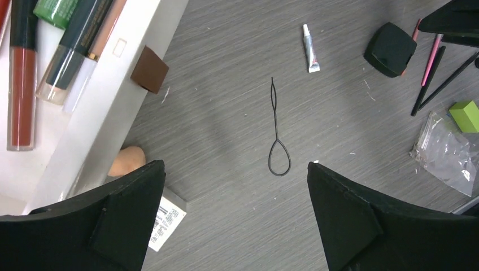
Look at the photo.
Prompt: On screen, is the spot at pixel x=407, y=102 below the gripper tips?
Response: No.

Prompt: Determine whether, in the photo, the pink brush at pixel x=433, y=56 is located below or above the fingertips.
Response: Above.

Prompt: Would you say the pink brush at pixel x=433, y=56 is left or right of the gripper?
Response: right

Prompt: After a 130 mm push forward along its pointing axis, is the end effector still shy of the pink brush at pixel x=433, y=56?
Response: Yes.

